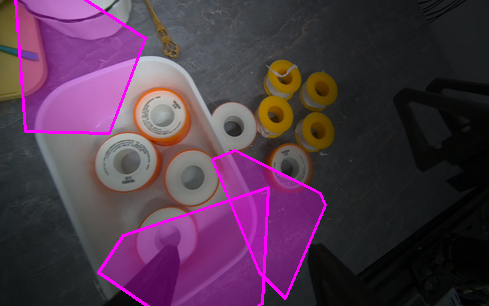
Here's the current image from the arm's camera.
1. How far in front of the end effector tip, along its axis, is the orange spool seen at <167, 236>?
About 9.7cm
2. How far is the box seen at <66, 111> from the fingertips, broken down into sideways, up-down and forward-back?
Left: 19.7cm / up: 4.2cm / forward: 12.9cm
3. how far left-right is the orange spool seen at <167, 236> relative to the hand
Left: 10.2cm
